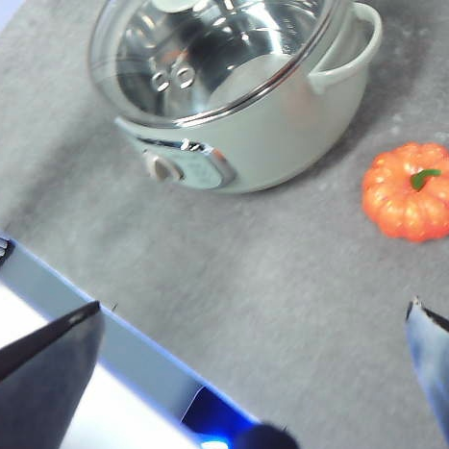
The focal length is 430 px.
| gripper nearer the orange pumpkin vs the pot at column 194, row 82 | The orange pumpkin |
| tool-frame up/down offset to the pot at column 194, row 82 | 5.0cm up |
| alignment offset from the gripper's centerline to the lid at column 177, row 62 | 8.7cm to the left, 7.0cm up |
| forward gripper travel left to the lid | 40.3cm |
